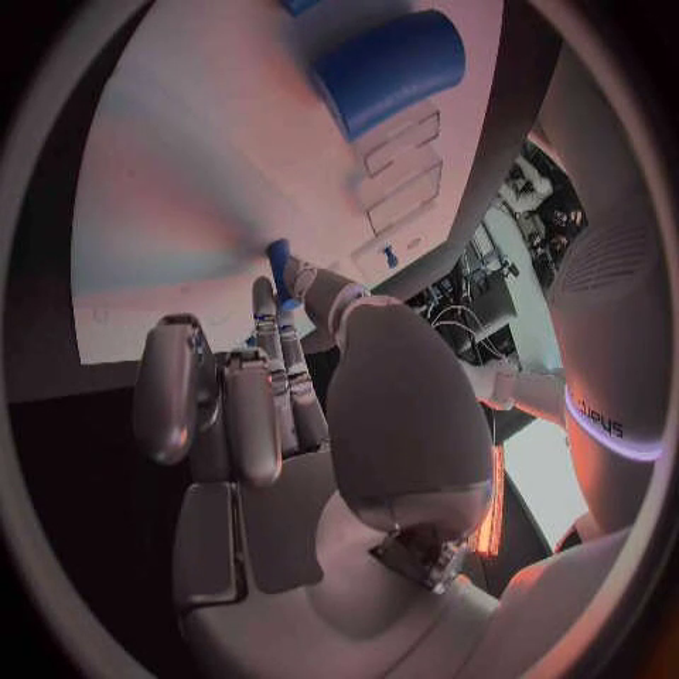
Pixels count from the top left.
Input: Find the distance between the small blue peg at (282, 263) and the camera. (Unit: centimeters) Roughly is fine. Write numbers in words.
Output: twelve centimetres
Input: How much is the distance from point (386, 178) to point (195, 191)? (Unit: centimeters) Roughly is fine. Write numbers in words.
Output: twelve centimetres
Input: Guess how far point (195, 191) is from the lens. (Unit: centimeters) Roughly is fine. Write numbers in words.
Output: seven centimetres
Input: How far is the small blue peg at (282, 263) from point (481, 188)? (Unit: centimeters) Roughly is fine. Write numbers in words.
Output: twenty-nine centimetres
Input: What's the depth to point (481, 188)? (Unit: centimeters) Roughly is fine. Write numbers in words.
Output: twenty centimetres
Input: distance camera point (352, 156)
(Unit: centimeters) Roughly is fine. Write numbers in words.
Output: ten centimetres
